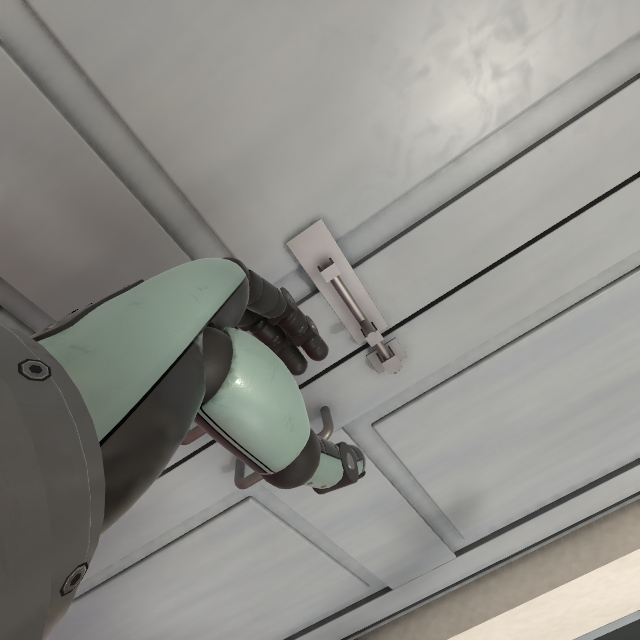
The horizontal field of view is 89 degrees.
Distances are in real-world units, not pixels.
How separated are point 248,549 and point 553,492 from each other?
525 millimetres

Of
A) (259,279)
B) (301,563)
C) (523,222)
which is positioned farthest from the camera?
(301,563)

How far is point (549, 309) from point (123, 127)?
18.84 inches

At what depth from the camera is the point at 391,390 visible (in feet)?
1.328

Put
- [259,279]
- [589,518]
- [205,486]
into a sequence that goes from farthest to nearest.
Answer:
1. [589,518]
2. [205,486]
3. [259,279]

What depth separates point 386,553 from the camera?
1.860 ft

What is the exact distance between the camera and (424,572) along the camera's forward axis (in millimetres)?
616

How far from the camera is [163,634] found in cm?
58.1

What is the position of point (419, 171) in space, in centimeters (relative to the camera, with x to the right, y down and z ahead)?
(9.1, -13.6, 29.9)

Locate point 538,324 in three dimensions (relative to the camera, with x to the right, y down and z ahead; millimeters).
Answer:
(272, 6, 406)

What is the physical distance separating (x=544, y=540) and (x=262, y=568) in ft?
1.753

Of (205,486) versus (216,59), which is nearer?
(216,59)

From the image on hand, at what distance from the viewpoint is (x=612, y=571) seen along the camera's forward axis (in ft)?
1.920

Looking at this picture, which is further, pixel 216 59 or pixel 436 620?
pixel 436 620

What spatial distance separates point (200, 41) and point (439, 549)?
0.770m

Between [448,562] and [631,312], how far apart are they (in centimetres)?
52.8

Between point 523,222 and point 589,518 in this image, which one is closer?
point 523,222

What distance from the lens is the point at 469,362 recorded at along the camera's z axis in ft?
1.367

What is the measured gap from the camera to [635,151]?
31.7 cm

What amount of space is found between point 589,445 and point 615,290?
280mm

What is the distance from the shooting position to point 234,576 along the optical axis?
53.6 cm

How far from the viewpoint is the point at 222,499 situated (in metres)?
0.460

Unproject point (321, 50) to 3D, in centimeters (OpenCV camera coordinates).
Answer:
(0.1, -20.6, 25.0)
